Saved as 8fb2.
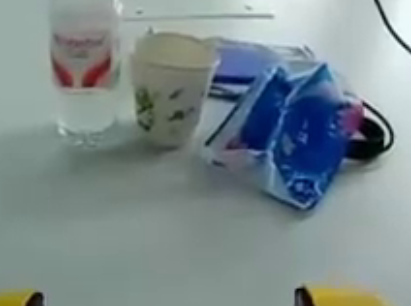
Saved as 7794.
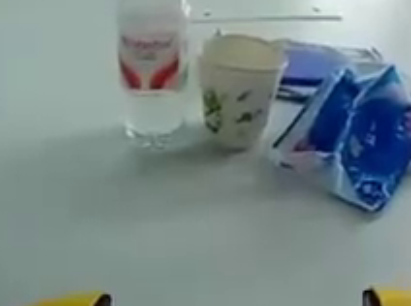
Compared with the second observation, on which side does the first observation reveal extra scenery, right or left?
right
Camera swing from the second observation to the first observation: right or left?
right
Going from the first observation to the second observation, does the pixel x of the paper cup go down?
no
